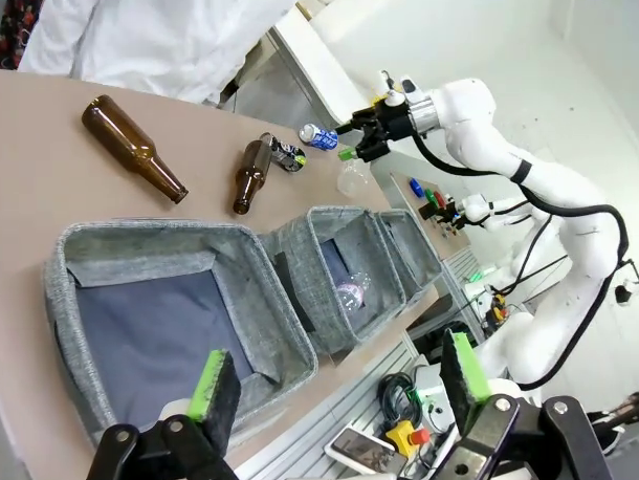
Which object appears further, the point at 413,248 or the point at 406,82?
the point at 413,248

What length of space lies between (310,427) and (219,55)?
30.18 inches

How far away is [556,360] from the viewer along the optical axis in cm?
77.7

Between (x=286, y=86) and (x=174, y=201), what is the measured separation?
1.705 m

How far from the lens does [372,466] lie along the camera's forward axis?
24.93 inches

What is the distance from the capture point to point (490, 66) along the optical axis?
2925 millimetres

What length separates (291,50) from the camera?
1.377 metres

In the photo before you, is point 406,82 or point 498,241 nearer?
point 406,82

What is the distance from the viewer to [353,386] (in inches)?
33.31

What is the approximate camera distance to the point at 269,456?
57.7cm

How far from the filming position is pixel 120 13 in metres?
0.470

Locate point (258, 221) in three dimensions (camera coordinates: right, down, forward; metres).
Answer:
(-0.106, -0.032, 0.654)

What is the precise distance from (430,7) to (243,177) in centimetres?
190.7

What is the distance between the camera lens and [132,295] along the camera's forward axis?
0.400m

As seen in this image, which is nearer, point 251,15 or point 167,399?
point 167,399

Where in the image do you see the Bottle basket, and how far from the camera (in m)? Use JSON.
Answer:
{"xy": [142, 238], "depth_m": 0.402}

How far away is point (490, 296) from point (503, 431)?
218.4 cm

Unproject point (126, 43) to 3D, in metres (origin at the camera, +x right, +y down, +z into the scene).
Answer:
(-0.324, -0.332, 0.521)
